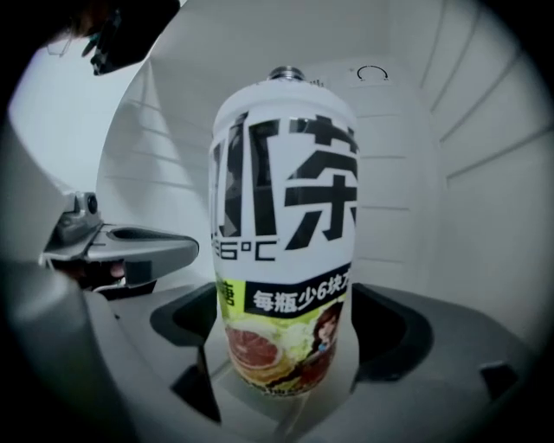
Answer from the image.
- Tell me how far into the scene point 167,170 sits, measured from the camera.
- From the lens, point 167,170 is about 19.1 centimeters away.
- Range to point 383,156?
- The estimated depth of point 383,156 from the camera is 13.5 centimeters.
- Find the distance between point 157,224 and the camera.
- In this image, the depth of point 157,224 is roughly 17.1 centimeters.
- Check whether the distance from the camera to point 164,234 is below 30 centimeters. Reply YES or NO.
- YES.
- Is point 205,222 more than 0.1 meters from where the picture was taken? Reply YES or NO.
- YES.
